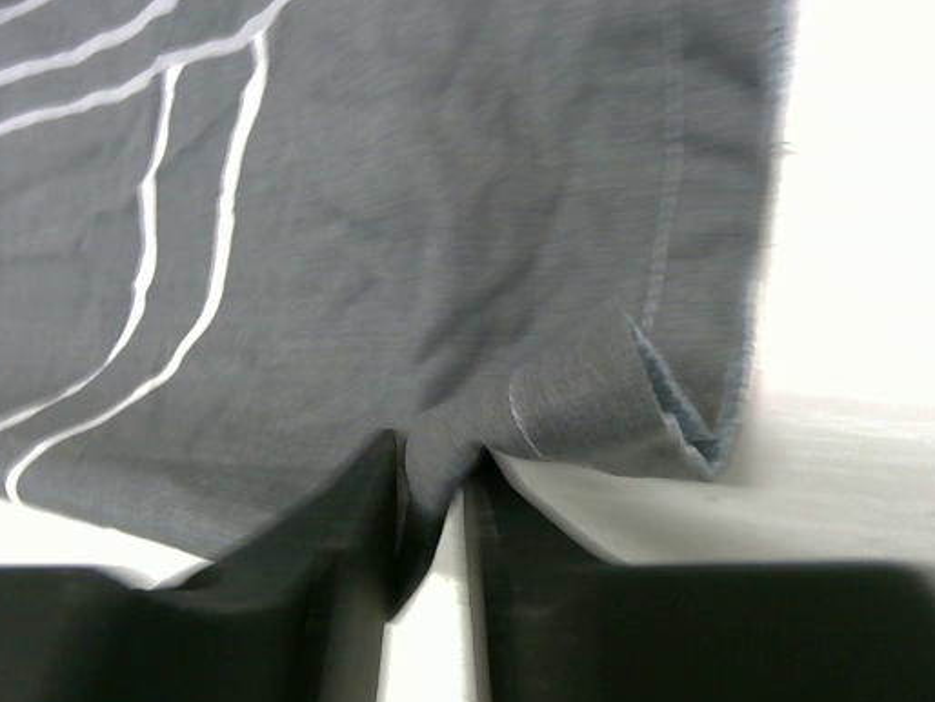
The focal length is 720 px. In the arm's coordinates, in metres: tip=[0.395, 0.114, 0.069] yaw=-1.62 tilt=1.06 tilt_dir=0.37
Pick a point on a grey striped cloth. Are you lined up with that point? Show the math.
Grey striped cloth: pixel (259, 186)
Spot straight below the gripper: (507, 435)
Gap right in the image ≈ -0.085 m
Gap up in the image ≈ 0.074 m
Image right, in the arm's axes = (cos(yaw), sin(yaw)) = (cos(-1.62), sin(-1.62)) = (-0.049, -0.999)
Image up, in the arm's axes = (-sin(yaw), cos(yaw)) = (0.999, -0.049)
Move = gap right * image right + gap up * image up = -0.085 * (-0.049, -0.999) + 0.074 * (0.999, -0.049) = (0.078, 0.081) m
Goal = tip + move = (0.395, 0.114) + (0.078, 0.081) = (0.473, 0.195) m
Distance to move = sqrt(0.078^2 + 0.081^2) = 0.112 m
Lined up (within 0.02 m)? 0.112 >= 0.02, so no
